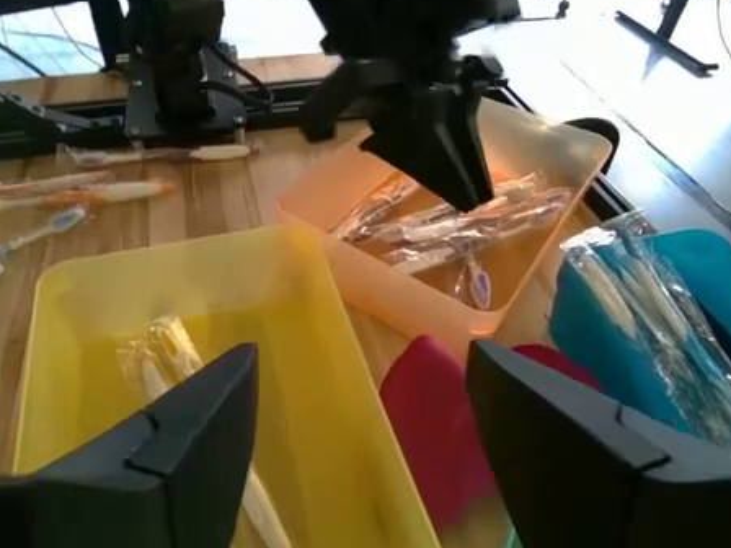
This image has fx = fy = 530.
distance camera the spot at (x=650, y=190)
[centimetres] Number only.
202.2
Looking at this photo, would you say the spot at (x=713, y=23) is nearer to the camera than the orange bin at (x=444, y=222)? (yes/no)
no
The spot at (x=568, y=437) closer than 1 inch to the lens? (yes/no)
no
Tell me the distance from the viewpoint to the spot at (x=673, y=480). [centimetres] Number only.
5.9
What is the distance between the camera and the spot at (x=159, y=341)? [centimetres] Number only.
35.5
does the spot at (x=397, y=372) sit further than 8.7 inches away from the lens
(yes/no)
yes
